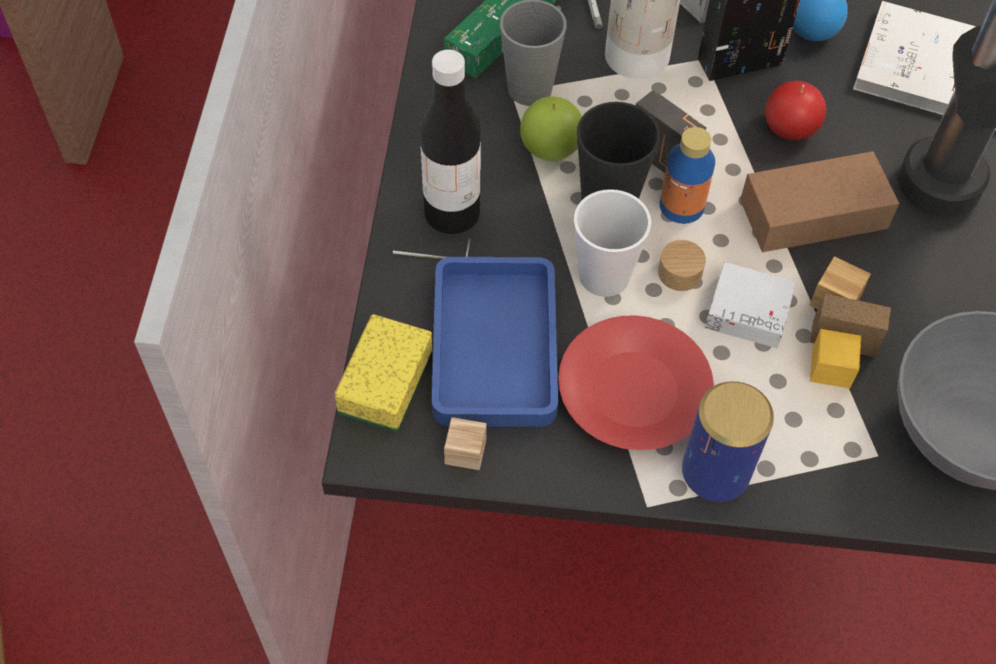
### I'd like to know which is nearer the camera: the can @ (727,440) or the cup @ (615,144).
can

### What depth would a depth sensor at the camera report for the surface at (83,15)? Answer in meters. Number only.
2.51

### Any idea how far the cup @ (615,144) is from the can @ (727,440)? Answer in meters. Number only.
0.40

